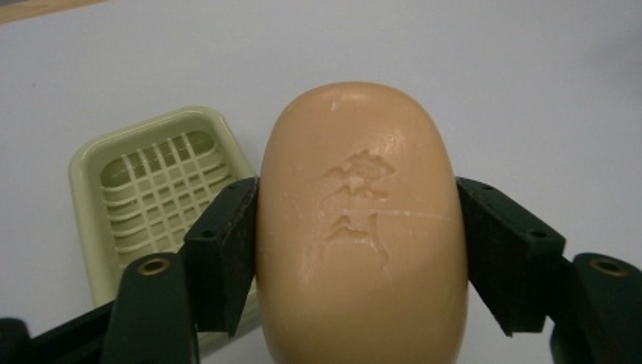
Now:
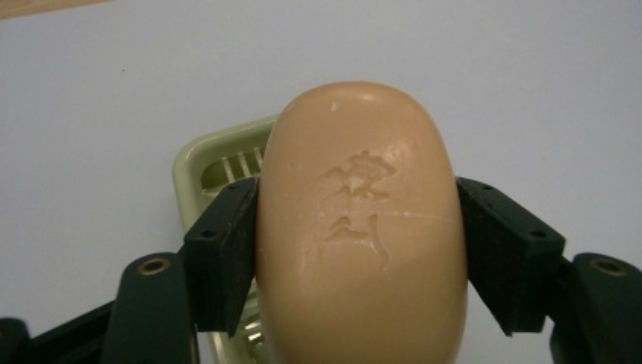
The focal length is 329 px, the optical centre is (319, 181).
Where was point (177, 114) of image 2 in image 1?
[89, 121]
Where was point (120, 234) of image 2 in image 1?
[28, 235]
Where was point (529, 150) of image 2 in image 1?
hidden
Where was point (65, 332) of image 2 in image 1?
on the gripper
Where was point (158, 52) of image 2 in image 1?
[71, 65]
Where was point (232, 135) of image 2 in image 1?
[129, 134]
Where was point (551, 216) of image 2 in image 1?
hidden
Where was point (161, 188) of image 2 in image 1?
[70, 190]
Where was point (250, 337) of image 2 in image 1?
hidden
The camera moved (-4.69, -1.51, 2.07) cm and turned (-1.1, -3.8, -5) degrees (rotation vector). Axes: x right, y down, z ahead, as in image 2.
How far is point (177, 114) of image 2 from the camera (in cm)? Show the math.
Same point in image 1: (89, 121)
Lens distortion: small
Corrected for the turn = (89, 121) rotated by (1.1, 3.8, 5) degrees = (125, 99)
Disparity in x = 125 − 177 = -52 px
Pixels from centre = 125 − 319 = -194 px
Depth = (focal length × move right − pixels from centre × move ahead) ÷ disparity = (329 × (-4.69) − (-194) × 2.07) ÷ (-52) = (-1543.01 − (-401.58)) ÷ (-52) = -1141.43 ÷ (-52) = 22.0 cm
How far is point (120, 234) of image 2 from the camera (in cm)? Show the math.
Same point in image 1: (28, 235)
Lens distortion: small
Corrected for the turn = (28, 235) rotated by (1.1, 3.8, 5) degrees = (62, 203)
Disparity in x = 62 − 120 = -58 px
Pixels from centre = 62 − 319 = -257 px
Depth = (focal length × move right − pixels from centre × move ahead) ÷ disparity = (329 × (-4.69) − (-257) × 2.07) ÷ (-58) = (-1543.01 − (-531.99)) ÷ (-58) = -1011.02 ÷ (-58) = 17.4 cm
